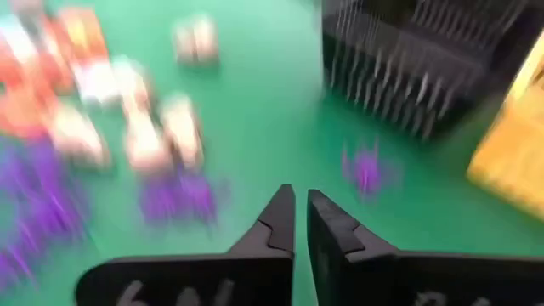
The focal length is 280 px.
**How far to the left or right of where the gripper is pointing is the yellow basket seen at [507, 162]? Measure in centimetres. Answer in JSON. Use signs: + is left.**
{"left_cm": -11.2}

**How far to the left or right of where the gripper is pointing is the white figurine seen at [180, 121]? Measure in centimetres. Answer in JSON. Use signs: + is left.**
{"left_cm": 6.9}

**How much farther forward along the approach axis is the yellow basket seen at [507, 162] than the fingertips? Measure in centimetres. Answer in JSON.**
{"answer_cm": 3.8}

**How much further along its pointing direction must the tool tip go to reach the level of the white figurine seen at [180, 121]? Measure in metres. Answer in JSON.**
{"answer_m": 0.072}

